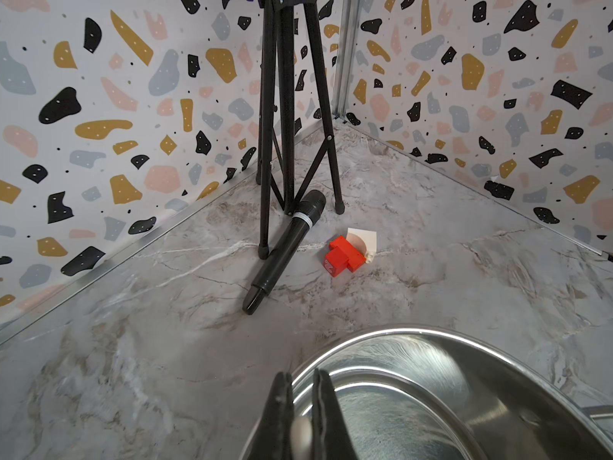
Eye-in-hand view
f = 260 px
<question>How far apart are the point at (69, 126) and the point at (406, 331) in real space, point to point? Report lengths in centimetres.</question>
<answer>44 cm</answer>
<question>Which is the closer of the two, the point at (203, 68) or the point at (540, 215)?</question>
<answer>The point at (203, 68)</answer>
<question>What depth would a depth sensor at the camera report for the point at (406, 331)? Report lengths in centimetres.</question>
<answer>20 cm</answer>
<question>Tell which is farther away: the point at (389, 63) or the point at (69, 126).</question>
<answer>The point at (389, 63)</answer>
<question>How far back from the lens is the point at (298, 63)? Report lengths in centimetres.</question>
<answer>55 cm</answer>
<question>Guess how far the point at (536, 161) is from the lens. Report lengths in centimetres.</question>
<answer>51 cm</answer>
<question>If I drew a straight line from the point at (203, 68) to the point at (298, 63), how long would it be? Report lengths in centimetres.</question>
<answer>22 cm</answer>
